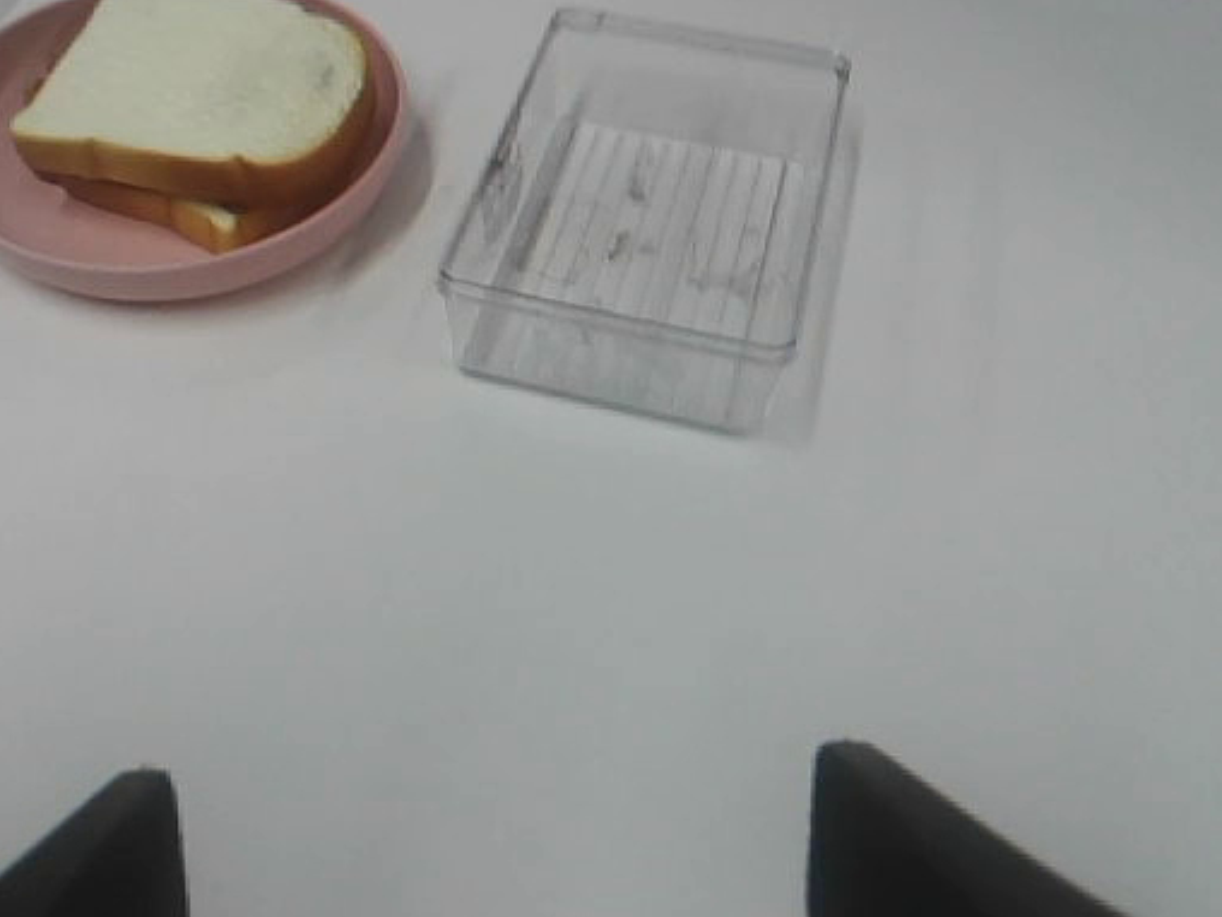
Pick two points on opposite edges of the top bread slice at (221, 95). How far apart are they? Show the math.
Actual size ~ 13.3 cm
Edges: (53, 67), (369, 120)
Apparent size = sqrt((369 - 53)**2 + (120 - 67)**2) = 320 px
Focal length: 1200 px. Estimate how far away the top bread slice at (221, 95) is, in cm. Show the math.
Depth = focal length * actual size / apparent size = 1200 * 13.3 / 320 = 49.9 cm
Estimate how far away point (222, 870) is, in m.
0.353
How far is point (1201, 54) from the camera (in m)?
0.608
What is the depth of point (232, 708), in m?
0.384
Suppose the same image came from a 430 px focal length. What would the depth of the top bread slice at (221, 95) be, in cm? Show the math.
Depth = focal length * actual size / apparent size = 430 * 13.3 / 320 = 17.9 cm
